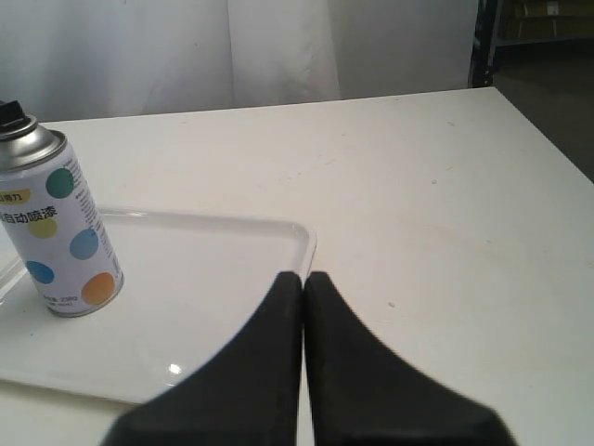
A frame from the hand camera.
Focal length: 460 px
How far would my fingertips travel in a straight line to get to the tray at 199,271? Give it in centimetres. -> 29 centimetres.
Find: distance between gripper tips and the can at 50,217. Give it in centimetres. -> 25 centimetres.
